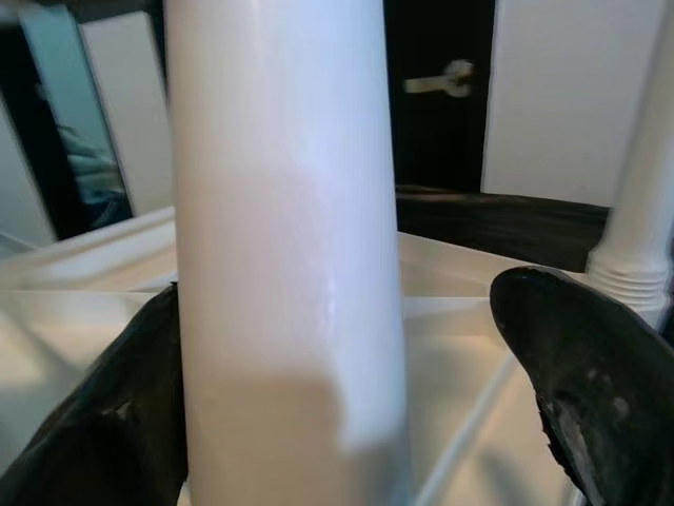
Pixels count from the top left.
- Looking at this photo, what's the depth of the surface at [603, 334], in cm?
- 6.7 cm.
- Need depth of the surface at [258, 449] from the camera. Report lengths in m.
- 0.065 m.
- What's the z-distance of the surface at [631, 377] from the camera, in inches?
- 2.4 in.
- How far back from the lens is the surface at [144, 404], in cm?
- 6.3 cm.
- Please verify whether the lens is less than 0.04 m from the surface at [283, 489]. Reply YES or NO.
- NO.
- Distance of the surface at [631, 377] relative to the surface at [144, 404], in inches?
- 2.8 in.
